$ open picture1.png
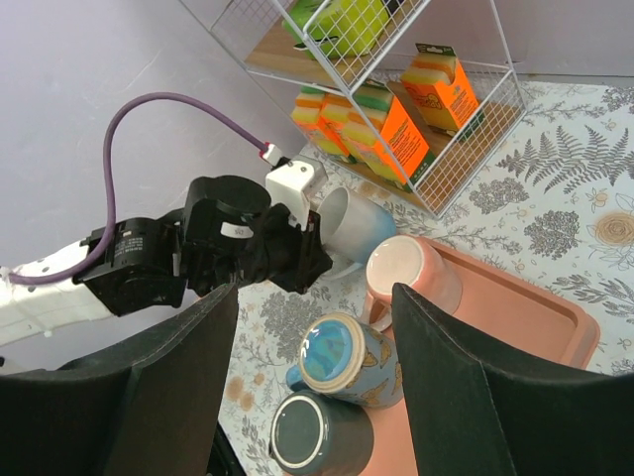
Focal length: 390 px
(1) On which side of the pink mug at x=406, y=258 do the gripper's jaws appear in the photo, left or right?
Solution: left
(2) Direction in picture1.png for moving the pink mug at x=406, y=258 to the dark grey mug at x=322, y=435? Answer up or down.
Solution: down
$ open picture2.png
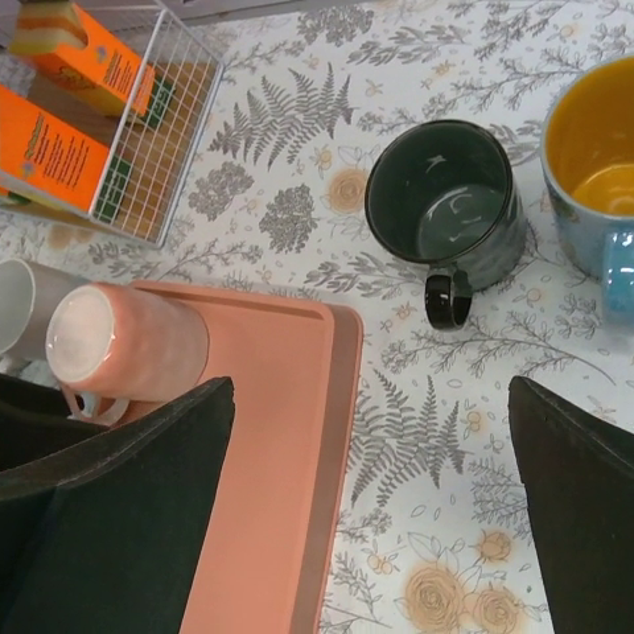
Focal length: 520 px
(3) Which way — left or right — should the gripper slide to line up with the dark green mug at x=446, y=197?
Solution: right
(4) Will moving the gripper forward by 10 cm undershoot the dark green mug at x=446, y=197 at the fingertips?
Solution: yes
